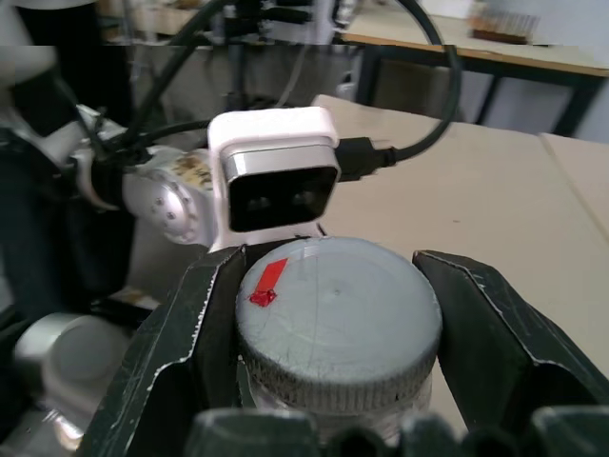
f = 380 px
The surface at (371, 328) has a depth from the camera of 7.6 cm.
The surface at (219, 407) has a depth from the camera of 6.8 cm.
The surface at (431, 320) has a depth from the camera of 7.9 cm.
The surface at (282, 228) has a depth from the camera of 16.9 cm.
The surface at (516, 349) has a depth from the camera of 6.1 cm.
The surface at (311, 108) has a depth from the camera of 13.7 cm.
